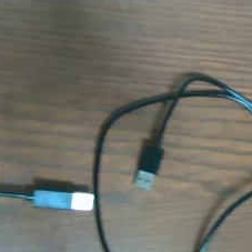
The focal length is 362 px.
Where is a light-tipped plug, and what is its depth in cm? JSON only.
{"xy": [66, 201], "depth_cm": 25.2}
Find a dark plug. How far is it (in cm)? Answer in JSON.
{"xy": [150, 167], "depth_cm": 27.5}
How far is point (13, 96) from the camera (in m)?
0.256
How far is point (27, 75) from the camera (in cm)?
26.0
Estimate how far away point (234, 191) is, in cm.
30.5
